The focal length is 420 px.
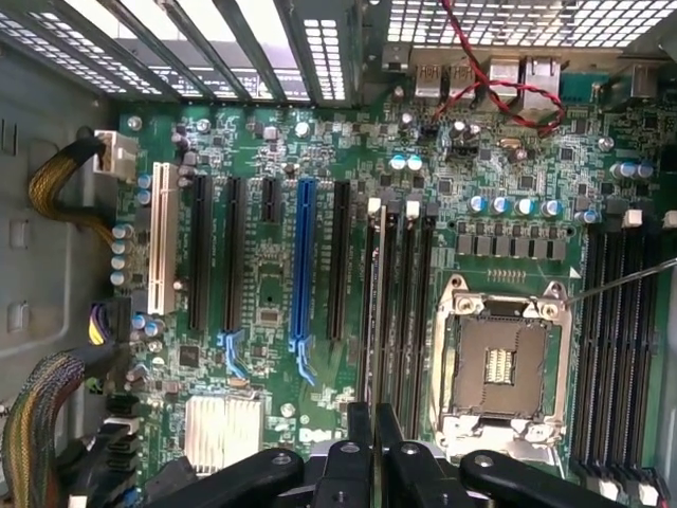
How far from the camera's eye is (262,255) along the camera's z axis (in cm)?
24.6

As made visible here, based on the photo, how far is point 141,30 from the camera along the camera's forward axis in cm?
16.1

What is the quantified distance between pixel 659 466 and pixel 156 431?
293 millimetres

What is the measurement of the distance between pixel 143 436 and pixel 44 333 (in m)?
0.089

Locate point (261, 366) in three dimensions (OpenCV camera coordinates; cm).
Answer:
(-4.5, 6.4, 24.8)

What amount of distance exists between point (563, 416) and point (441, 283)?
10.5 cm

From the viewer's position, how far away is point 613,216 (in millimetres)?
229

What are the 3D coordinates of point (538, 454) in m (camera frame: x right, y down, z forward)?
(0.113, 0.109, 0.230)

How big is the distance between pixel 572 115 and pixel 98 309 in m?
0.284

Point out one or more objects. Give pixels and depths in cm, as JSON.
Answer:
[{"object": "green board", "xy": [264, 296], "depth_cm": 24.7}, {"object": "thin ram", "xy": [382, 316], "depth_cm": 24.1}]

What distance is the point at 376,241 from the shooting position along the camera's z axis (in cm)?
23.8

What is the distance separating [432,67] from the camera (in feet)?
0.720

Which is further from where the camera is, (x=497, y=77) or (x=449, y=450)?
(x=449, y=450)

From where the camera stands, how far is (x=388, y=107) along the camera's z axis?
23.9cm

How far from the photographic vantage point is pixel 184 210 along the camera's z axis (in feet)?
0.808

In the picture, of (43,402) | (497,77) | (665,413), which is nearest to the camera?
(43,402)

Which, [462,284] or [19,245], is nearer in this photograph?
[19,245]

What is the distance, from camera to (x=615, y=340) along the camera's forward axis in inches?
9.21
